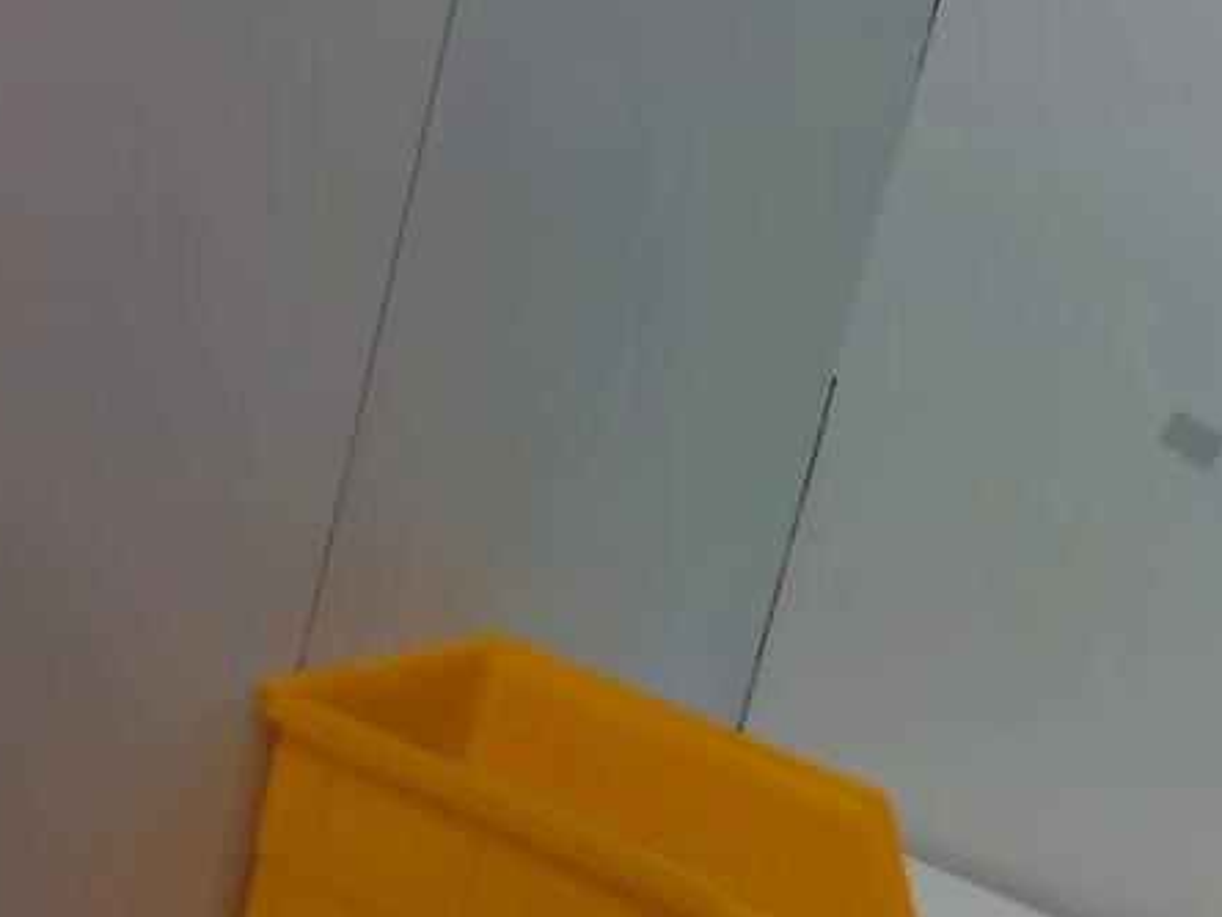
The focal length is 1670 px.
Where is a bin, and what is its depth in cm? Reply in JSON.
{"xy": [579, 904], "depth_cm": 52.1}
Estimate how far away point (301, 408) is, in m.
0.542
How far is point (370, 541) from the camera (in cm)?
59.5
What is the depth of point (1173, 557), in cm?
87.9
